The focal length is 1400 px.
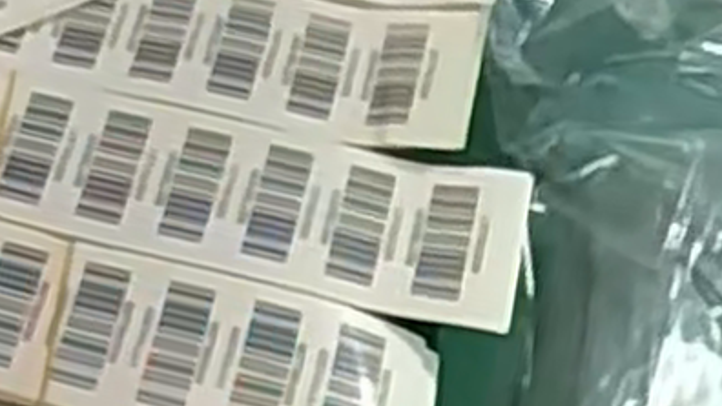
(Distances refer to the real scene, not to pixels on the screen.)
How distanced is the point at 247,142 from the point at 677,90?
13.5cm

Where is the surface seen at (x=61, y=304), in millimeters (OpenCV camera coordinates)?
(-86, 30, 397)

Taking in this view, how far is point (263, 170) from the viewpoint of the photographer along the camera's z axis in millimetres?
425

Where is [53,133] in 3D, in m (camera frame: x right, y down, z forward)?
(-0.094, -0.021, 0.424)

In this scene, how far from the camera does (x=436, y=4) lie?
455 millimetres

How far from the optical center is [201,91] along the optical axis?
0.437 meters

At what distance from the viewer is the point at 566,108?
44.4 centimetres

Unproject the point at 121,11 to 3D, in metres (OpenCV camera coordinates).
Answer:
(-0.078, -0.062, 0.449)

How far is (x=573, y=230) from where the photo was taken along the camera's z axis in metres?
0.454

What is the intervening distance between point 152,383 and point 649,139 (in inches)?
6.97

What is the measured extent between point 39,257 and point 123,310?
0.030 metres

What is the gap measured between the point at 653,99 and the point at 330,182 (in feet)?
0.349

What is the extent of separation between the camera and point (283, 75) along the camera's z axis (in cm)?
44.3

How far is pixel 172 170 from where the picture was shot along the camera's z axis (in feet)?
1.386

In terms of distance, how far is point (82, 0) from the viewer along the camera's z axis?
0.451 meters

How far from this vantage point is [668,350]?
17.34 inches

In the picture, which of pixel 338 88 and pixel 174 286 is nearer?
pixel 174 286

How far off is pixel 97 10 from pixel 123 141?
0.051 m

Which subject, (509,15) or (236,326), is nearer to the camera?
(236,326)

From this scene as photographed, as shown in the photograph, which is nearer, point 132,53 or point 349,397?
point 349,397

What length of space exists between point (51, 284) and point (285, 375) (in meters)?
0.073
